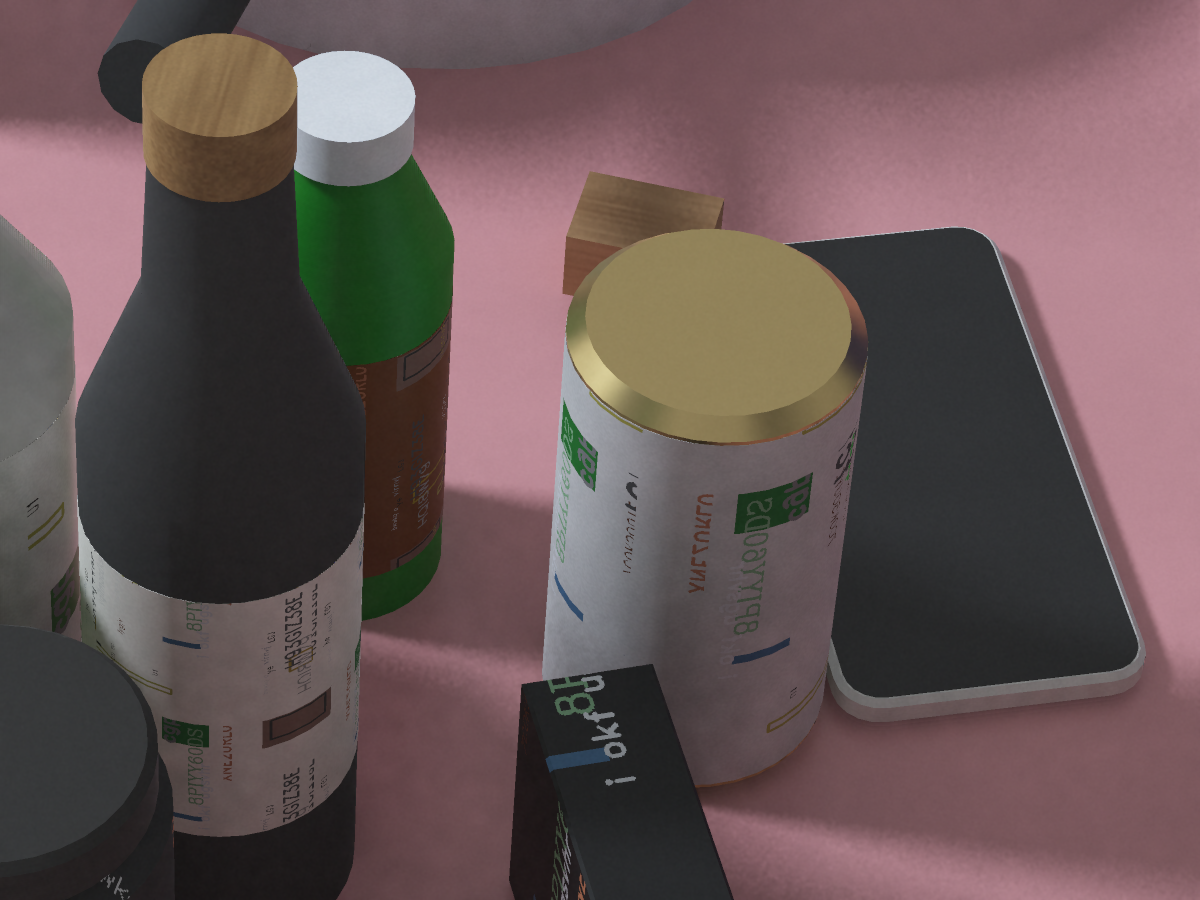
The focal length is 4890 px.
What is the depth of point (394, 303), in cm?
108.8
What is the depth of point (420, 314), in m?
1.096
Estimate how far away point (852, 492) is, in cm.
118.6
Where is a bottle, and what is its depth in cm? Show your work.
Location: (230, 491)
Opposite edges: (77, 466), (364, 466)
Size in the image = 364 − 77 = 287 px
Actual size ≈ 5.9 cm
Distance from the camera = focal length × actual size ÷ size in the image = 4890 × 5.9 ÷ 287 = 100.5 cm
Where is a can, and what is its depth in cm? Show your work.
Location: (707, 486)
Opposite edges: (668, 708), (731, 230)
Size in the image = √((731 − 668)² + (708 − 230)²) = 482 px
Actual size ≈ 11.0 cm
Distance from the camera = focal length × actual size ÷ size in the image = 4890 × 11.0 ÷ 482 = 111.6 cm
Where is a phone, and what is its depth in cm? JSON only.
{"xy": [964, 501], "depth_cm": 118.6}
